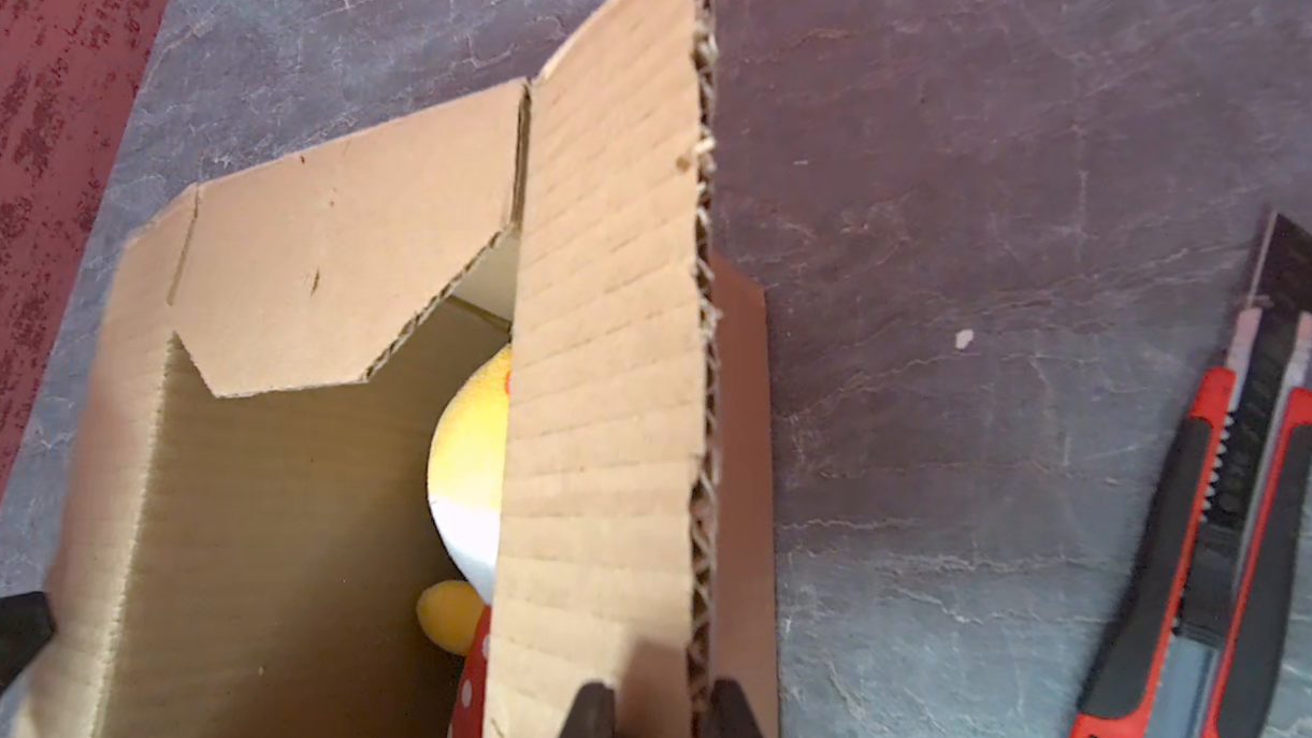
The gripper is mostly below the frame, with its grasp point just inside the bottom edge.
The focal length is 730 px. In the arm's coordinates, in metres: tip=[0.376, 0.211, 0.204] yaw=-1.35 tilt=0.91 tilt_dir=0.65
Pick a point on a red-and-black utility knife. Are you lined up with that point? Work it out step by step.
Red-and-black utility knife: pixel (1206, 581)
Going straight down, the gripper lands at: (640, 728)
Error right in the picture ≈ 0.089 m
Error up in the picture ≈ 0.016 m
Picture right, in the arm's axes = (cos(yaw), sin(yaw)) = (cos(-1.35), sin(-1.35)) = (0.219, -0.976)
Picture up, in the arm's axes = (-sin(yaw), cos(yaw)) = (0.976, 0.219)
Move = error right × picture right + error up × picture up = 0.089 × (0.219, -0.976) + 0.016 × (0.976, 0.219) = (0.035, -0.083) m
Goal = tip + move = (0.376, 0.211) + (0.035, -0.083) = (0.411, 0.128) m
Length of the move = √(0.035² + (-0.083)²) = 0.090 m
Lined up (within 0.02 m)? 0.090 ≥ 0.02, so no
